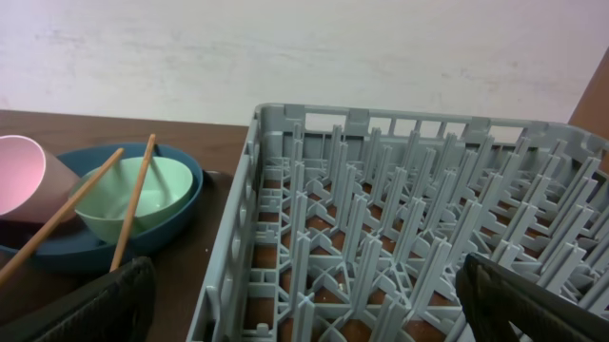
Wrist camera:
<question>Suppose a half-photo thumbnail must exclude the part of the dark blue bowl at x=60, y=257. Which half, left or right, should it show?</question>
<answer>right</answer>
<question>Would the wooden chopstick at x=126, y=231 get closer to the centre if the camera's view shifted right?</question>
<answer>no</answer>
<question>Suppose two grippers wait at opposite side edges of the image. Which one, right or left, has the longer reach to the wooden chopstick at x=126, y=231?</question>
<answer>right</answer>
